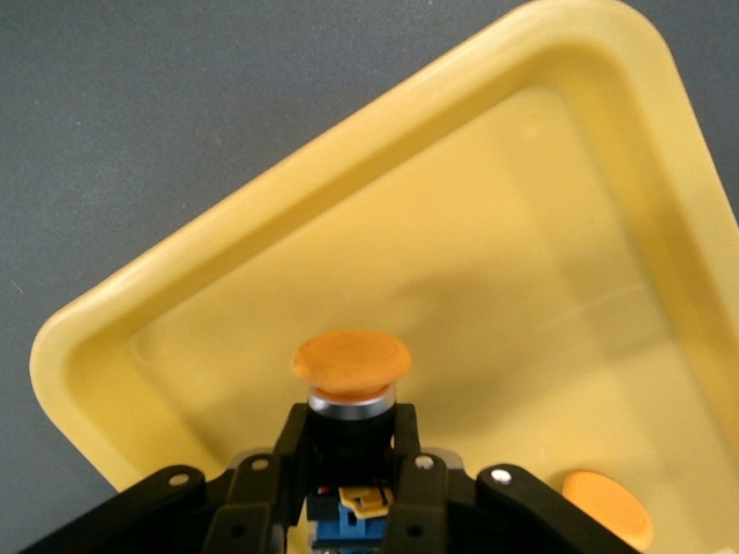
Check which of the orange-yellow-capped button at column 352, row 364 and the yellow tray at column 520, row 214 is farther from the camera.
The yellow tray sits farther back.
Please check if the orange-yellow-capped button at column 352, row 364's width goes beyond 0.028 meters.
yes
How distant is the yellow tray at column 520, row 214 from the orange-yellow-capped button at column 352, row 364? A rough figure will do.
About 4 inches.
